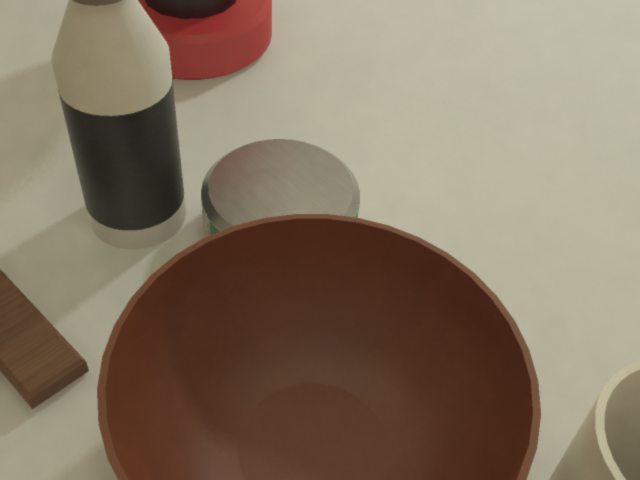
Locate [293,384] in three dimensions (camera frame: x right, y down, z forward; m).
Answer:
(-0.012, 0.068, 0.364)

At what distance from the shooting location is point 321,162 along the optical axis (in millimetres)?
425

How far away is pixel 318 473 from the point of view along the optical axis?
33.4 cm

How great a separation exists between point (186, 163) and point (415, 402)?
210 mm

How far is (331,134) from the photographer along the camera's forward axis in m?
0.497

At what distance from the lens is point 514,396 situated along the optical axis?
310 millimetres

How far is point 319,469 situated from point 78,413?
113 millimetres

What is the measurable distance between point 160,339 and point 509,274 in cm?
19.6

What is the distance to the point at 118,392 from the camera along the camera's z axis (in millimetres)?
301

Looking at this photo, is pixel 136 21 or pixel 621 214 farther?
pixel 621 214

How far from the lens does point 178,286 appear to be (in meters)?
0.337

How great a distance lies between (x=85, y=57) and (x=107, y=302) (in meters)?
0.126

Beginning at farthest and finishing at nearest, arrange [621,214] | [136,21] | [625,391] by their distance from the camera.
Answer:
[621,214], [136,21], [625,391]

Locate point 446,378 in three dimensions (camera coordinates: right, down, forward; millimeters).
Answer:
(57, 62, 347)

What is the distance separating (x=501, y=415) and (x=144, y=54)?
0.220m

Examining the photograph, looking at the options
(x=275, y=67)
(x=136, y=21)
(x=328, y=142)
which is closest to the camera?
(x=136, y=21)

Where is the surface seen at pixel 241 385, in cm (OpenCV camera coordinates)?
(-3.6, 6.8, 35.9)

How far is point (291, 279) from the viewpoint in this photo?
14.45 inches

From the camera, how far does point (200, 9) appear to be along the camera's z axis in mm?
513

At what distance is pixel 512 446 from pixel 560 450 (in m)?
0.067

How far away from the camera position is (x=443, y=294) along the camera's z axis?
348mm

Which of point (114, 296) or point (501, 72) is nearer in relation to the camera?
point (114, 296)

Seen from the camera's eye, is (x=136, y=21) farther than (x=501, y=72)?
No
